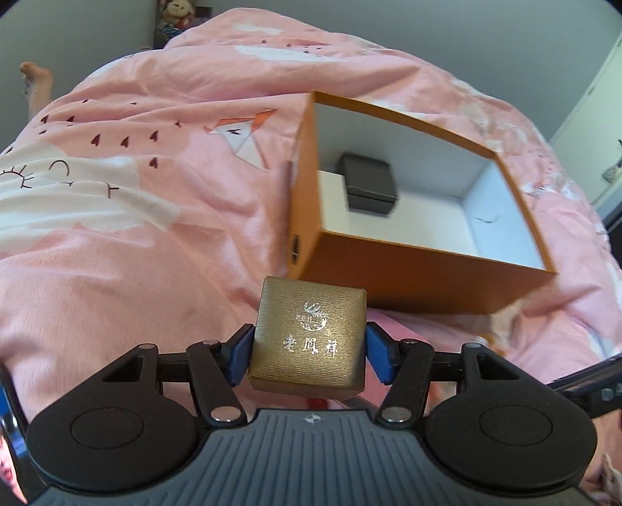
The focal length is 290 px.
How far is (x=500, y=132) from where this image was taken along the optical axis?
0.78 meters

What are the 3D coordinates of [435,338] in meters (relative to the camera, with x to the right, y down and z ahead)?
(0.137, 0.086, 0.292)

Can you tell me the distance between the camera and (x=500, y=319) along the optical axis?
354 mm

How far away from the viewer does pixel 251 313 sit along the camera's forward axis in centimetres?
25.6

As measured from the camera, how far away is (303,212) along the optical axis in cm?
25.4

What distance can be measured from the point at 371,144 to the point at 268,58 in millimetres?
262

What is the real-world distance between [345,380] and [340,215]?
22.3 centimetres

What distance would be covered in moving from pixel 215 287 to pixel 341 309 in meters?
0.14

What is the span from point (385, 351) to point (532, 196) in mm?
769

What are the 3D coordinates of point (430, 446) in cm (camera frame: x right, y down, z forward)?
(2.5, 3.9, 4.9)

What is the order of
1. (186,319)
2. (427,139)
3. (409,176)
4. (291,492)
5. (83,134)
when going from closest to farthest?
1. (291,492)
2. (186,319)
3. (83,134)
4. (427,139)
5. (409,176)

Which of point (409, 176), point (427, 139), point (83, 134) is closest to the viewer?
point (83, 134)

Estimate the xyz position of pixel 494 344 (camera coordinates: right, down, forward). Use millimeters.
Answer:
(245, 111, 322)

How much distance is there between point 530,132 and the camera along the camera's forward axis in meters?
1.01

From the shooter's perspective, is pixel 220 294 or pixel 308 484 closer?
pixel 308 484

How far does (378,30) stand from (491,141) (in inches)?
56.43

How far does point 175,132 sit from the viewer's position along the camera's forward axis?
317 mm

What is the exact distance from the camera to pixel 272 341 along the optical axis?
0.424 feet

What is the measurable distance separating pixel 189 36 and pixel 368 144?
1.829ft

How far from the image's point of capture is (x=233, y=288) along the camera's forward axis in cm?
25.9

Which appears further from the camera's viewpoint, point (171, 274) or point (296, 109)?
point (296, 109)

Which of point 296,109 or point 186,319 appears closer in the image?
point 186,319

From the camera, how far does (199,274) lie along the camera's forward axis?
229 mm
